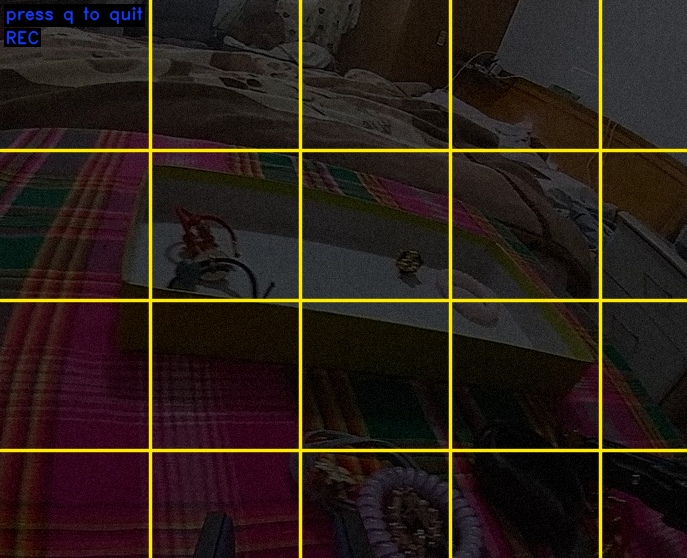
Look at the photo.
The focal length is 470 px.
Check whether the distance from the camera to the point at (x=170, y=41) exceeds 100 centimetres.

Yep.

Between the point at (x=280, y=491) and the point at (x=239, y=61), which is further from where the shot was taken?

The point at (x=239, y=61), I'd say.

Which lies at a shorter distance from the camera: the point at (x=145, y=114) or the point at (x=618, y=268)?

The point at (x=145, y=114) is closer to the camera.

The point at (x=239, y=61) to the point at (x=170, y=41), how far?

It's about 108.2 centimetres.

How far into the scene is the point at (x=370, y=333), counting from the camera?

Depth: 21.1 centimetres.

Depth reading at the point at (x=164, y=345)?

18.8 centimetres from the camera.

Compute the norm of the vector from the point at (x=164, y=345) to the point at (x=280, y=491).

Straight line: 8.0 centimetres.

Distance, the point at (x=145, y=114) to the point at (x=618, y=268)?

Straight line: 110.5 centimetres.

